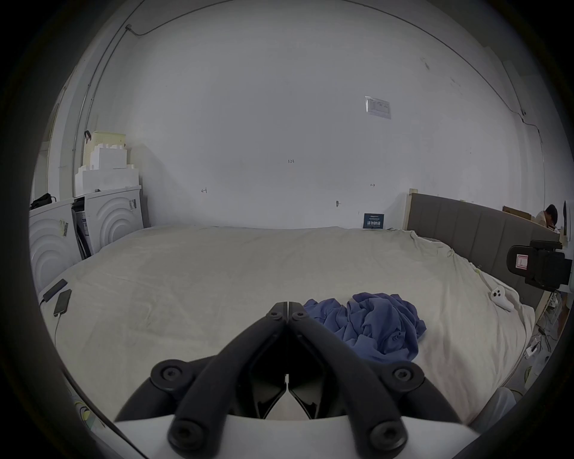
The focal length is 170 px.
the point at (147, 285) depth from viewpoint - 40.7 cm
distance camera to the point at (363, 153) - 107.1 cm
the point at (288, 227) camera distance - 122.0 cm
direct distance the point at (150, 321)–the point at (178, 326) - 8.5 cm
